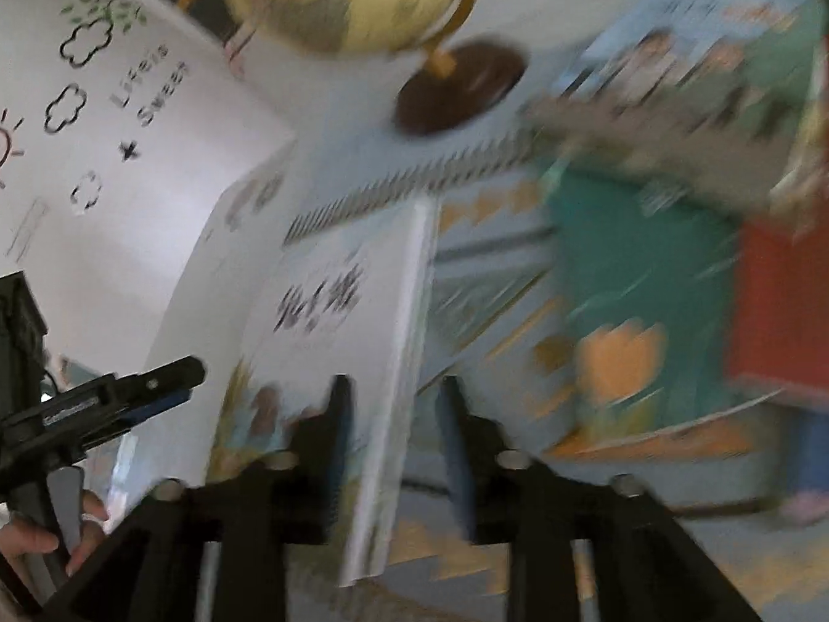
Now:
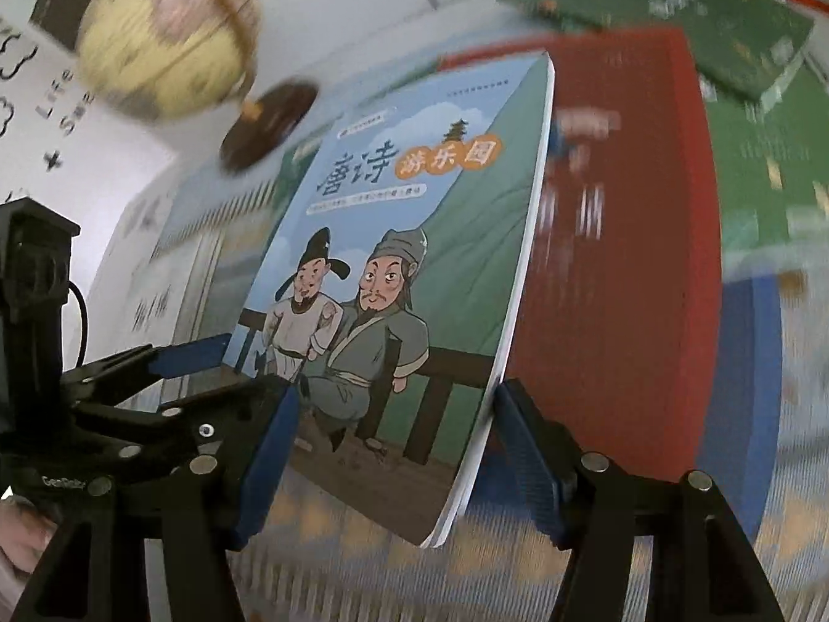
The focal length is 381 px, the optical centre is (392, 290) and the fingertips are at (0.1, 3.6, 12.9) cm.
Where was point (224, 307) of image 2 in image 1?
[470, 292]
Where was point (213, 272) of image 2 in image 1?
[436, 249]
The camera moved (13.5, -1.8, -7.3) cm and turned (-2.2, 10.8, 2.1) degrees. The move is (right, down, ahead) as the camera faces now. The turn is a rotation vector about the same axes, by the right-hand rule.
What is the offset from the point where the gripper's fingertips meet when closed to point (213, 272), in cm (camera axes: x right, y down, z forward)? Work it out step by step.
Same point in image 1: (436, 249)
Lens distortion: too large to triangulate
Depth by eye ≈ 30.7 cm
Right of the camera ≈ -15.7 cm
Down from the camera ≈ -1.6 cm
From the fingertips = (right, down, depth) - fingertips = (-15.7, -1.6, 30.7) - (0.1, 3.6, 12.9) = (-15.8, -5.2, 17.8) cm
Between the fingers? no
